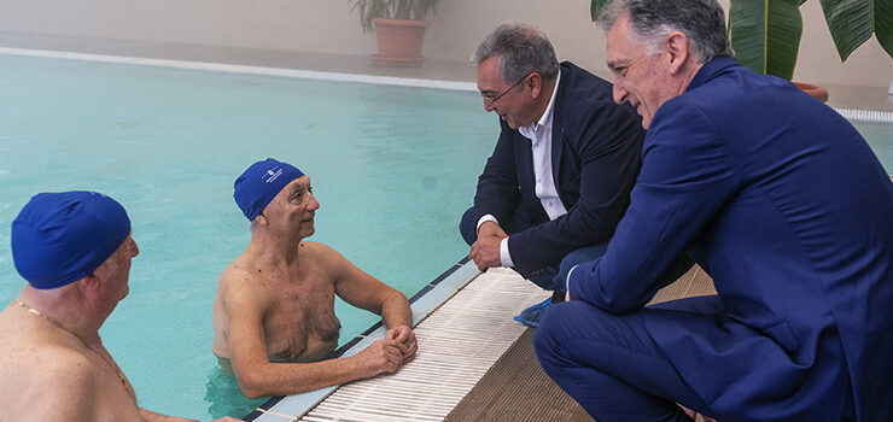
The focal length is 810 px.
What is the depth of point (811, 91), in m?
5.188
